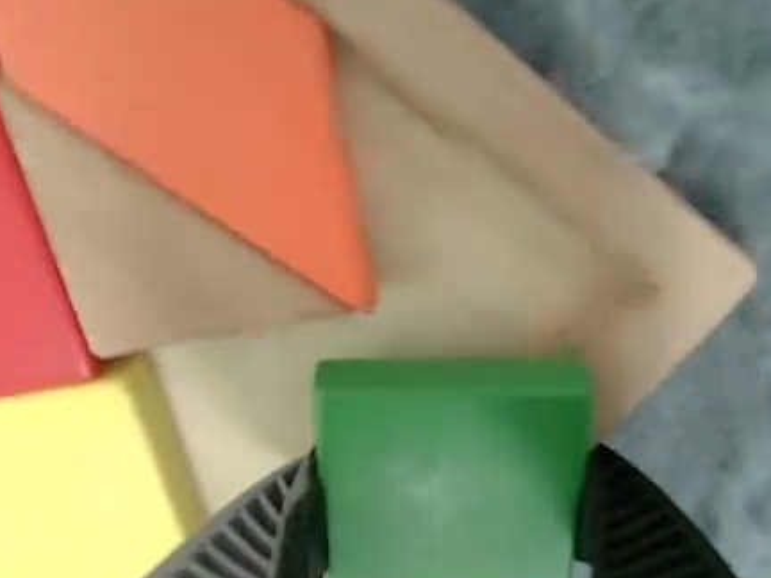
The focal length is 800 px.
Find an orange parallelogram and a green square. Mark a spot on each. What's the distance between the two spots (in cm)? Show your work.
Orange parallelogram: pixel (193, 102), depth ≈ 9.7 cm
Green square: pixel (448, 475), depth ≈ 11.3 cm
Gap in the image plane ≈ 5.6 cm
Depth gap = 11.3 - 9.7 = 1.6 cm
Total distance = √(gap in the image plane² + depth gap²) = √(5.6² + 1.6²) = 5.8 cm
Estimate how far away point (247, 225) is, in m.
0.10
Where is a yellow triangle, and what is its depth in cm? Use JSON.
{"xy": [34, 491], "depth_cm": 12.3}
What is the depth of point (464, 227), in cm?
11.1
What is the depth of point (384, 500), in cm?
11.5
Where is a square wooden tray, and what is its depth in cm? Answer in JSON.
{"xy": [657, 277], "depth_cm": 11.1}
